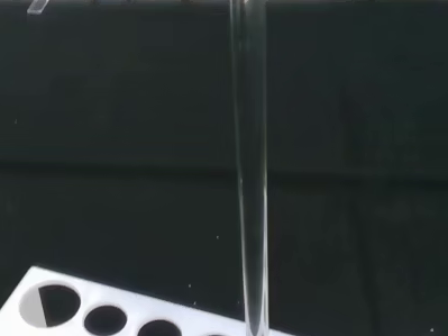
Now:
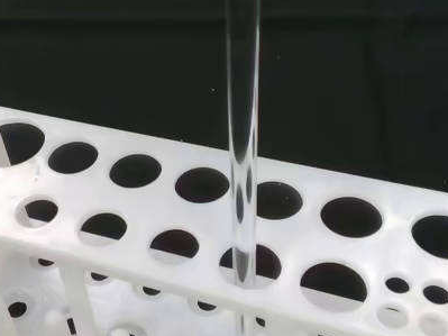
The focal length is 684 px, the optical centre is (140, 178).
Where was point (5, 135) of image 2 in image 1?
[42, 292]
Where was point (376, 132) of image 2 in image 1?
[361, 284]
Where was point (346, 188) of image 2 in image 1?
out of view
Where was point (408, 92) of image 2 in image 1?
[388, 247]
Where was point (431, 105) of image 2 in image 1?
[409, 260]
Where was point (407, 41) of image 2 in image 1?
[386, 197]
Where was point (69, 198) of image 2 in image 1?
out of view
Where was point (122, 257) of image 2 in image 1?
out of view
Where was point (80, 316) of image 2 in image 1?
out of view
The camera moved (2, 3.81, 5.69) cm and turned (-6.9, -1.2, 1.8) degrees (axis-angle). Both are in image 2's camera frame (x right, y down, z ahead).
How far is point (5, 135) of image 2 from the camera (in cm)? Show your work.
In image 1: (42, 292)
Lens distortion: small
Without the rotation = (42, 292) rotated by (6.9, 1.2, -1.8) degrees = (60, 211)
Disparity in y = 211 - 135 = 76 px
Pixels from centre = 211 - 178 = 33 px
Depth = (focal length * move down - pixels from centre * move ahead) / disparity = (684 * 3.81 - 33 * 5.69) / 76 = (2606.04 - 187.77) / 76 = 2418.27 / 76 = 31.8 cm
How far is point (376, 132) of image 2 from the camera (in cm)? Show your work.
In image 1: (361, 284)
Lens distortion: small
Without the rotation = (361, 284) rotated by (6.9, 1.2, -1.8) degrees = (376, 194)
Disparity in y = 194 - 132 = 62 px
Pixels from centre = 194 - 178 = 16 px
Depth = (focal length * move down - pixels from centre * move ahead) / disparity = (684 * 3.81 - 16 * 5.69) / 62 = (2606.04 - 91.04) / 62 = 2515 / 62 = 40.6 cm
